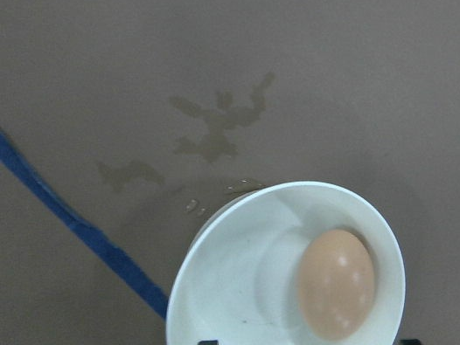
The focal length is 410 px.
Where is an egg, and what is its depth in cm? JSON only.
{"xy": [335, 272], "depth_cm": 21.6}
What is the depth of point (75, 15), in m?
0.20
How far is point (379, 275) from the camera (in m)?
0.22
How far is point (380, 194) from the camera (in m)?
0.26
